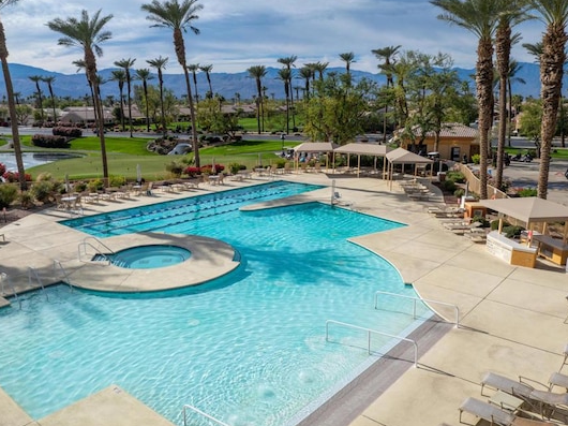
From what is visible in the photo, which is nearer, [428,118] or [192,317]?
[192,317]

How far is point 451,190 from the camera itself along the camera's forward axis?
3132cm

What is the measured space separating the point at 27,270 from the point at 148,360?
7.81m

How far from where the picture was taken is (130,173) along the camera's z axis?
38.3m

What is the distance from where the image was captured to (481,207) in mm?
22600

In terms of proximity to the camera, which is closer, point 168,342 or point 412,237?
point 168,342

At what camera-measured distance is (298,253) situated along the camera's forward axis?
18.6 m

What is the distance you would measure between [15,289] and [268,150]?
1936 inches

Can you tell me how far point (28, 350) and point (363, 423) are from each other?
27.5 ft

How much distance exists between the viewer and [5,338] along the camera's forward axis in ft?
37.6

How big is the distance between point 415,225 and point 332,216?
15.4 ft

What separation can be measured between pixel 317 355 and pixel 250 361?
166 centimetres

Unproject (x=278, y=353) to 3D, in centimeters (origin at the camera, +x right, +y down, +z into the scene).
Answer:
(-15, 350, 1112)

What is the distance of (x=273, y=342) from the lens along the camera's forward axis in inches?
459

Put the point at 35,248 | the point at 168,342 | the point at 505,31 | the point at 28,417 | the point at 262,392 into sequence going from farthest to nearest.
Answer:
the point at 505,31, the point at 35,248, the point at 168,342, the point at 262,392, the point at 28,417

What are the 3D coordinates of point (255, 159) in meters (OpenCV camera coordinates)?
(-3.24, -6.10, 50.15)

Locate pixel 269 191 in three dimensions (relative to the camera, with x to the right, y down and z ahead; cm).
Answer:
(-106, -157, 3212)

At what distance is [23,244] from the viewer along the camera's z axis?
18.7m

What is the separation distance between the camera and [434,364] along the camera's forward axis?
10161 millimetres

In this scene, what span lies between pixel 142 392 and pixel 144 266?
8.18m

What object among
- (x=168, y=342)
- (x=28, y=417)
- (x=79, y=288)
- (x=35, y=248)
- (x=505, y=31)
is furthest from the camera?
(x=505, y=31)

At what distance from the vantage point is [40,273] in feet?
50.8

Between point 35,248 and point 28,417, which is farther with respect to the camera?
point 35,248
